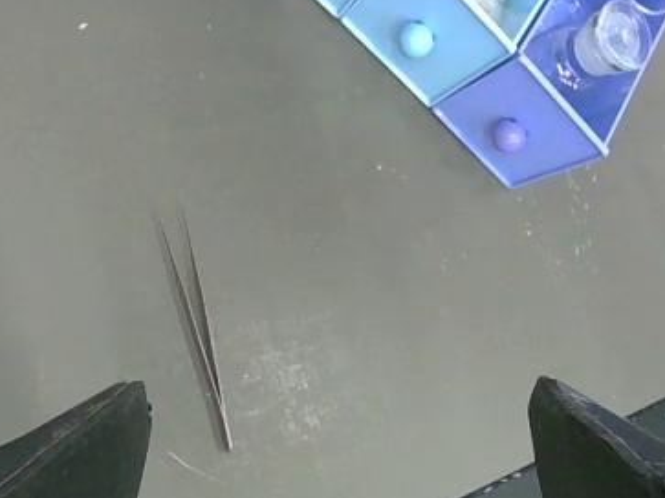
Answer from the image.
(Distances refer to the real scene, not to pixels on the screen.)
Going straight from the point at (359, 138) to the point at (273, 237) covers 8.1 centimetres.
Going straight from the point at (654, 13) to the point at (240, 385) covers 32.8 centimetres.
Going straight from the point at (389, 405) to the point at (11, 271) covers 20.0 centimetres.
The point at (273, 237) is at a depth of 37.2 centimetres.
